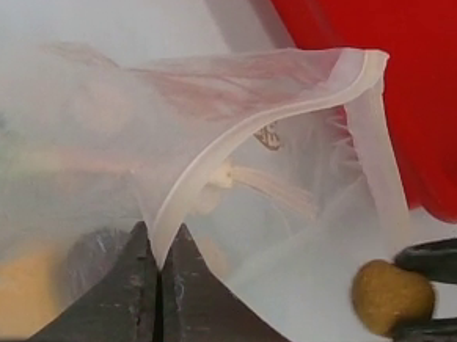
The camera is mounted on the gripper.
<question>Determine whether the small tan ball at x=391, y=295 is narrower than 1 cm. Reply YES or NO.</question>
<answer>NO</answer>
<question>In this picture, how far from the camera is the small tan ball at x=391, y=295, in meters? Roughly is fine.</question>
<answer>0.16 m</answer>
